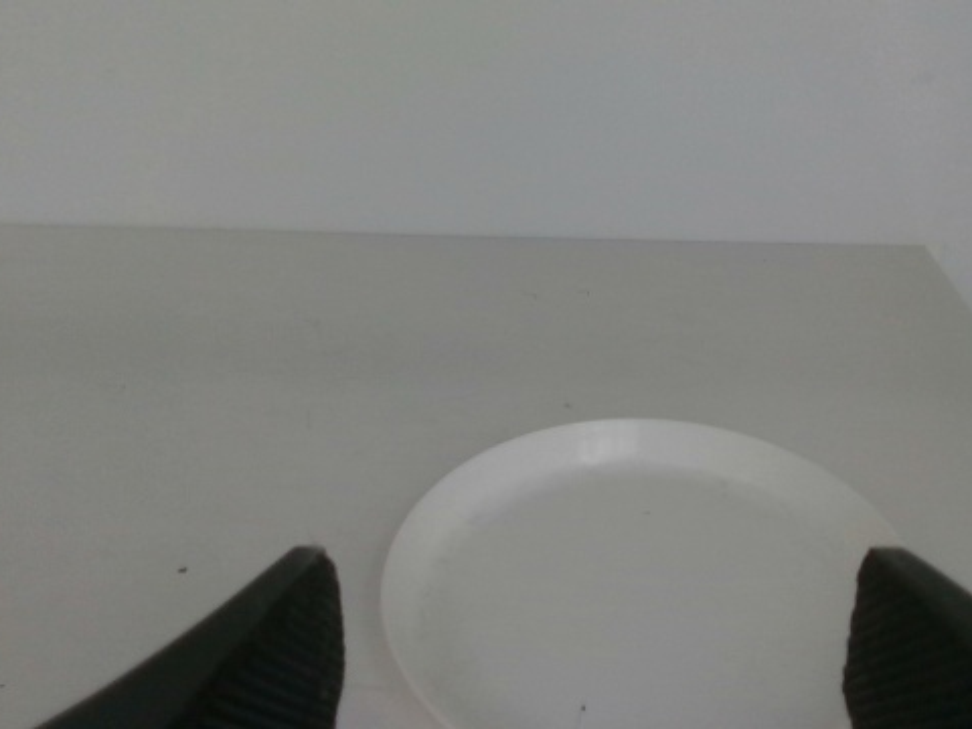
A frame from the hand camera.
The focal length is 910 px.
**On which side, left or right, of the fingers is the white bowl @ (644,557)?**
right

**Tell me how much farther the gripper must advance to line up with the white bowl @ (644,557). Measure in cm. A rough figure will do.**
roughly 20 cm

